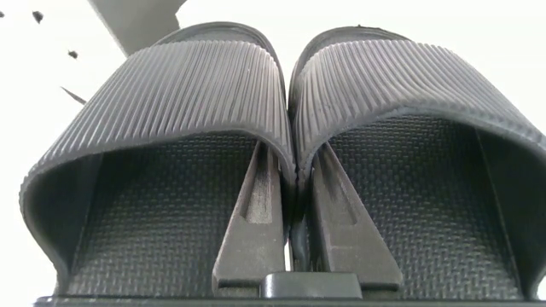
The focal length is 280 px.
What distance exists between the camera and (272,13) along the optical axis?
31.0cm

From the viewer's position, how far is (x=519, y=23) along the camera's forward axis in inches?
11.28

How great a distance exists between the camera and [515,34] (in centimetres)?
28.1

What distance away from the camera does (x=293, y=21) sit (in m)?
0.304

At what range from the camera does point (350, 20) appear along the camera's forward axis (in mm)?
302

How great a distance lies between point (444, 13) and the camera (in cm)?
29.8

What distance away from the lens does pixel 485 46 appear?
277mm

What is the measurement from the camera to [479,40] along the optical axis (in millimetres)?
280

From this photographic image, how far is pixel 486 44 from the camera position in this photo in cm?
27.7
